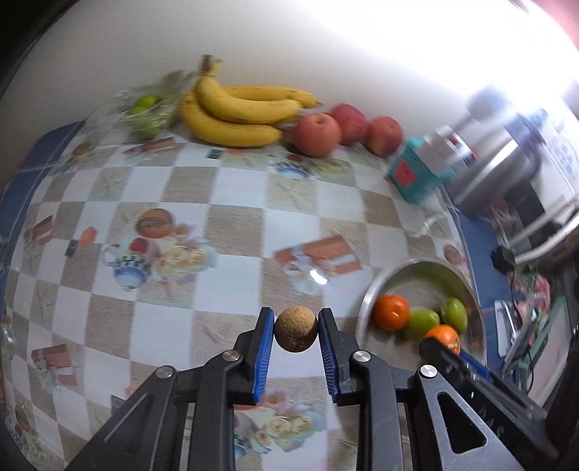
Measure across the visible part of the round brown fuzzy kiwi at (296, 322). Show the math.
Physical span ≈ 2.6 cm
Edge pixels: (296, 305), (296, 353)
Span in pixels = 353 - 305 = 48 px
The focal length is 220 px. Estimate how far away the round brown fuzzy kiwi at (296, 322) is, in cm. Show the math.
Distance from the camera = focal length × physical span / span in pixels = 220 × 2.6 / 48 = 11.9 cm
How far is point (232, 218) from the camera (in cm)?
24.1
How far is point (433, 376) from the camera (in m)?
0.060
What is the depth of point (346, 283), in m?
0.241
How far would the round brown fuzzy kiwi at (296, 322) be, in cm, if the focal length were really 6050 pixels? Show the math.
Distance from the camera = focal length × physical span / span in pixels = 6050 × 2.6 / 48 = 327.7 cm
